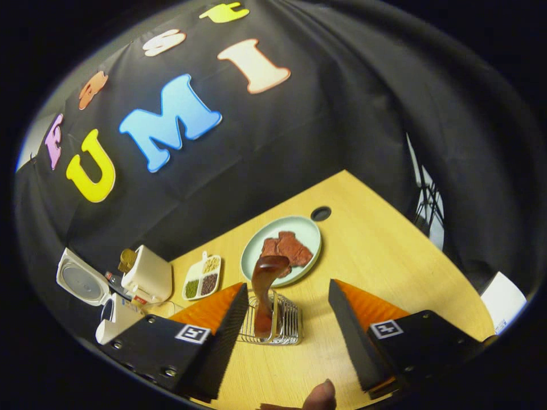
Say the depth of the spot at pixel [288, 103].
(A) 49 centimetres (B) 27 centimetres (C) 14 centimetres
Answer:
A
Say the depth of the spot at pixel [297, 118].
(A) 33 centimetres (B) 51 centimetres (C) 21 centimetres
Answer:
B
Say the depth of the spot at pixel [216, 179].
(A) 29 centimetres (B) 126 centimetres (C) 260 centimetres (D) 61 centimetres
Answer:
D
Say the depth of the spot at pixel [183, 229].
(A) 130 centimetres (B) 68 centimetres (C) 252 centimetres
Answer:
B
Say the depth of the spot at pixel [260, 266].
(A) 23 centimetres (B) 15 centimetres
Answer:
B
Say the depth of the spot at pixel [420, 252].
(A) 21 centimetres (B) 37 centimetres
Answer:
A
Report the depth value at the spot at pixel [417, 192].
(A) 14 centimetres (B) 29 centimetres (C) 57 centimetres
Answer:
C
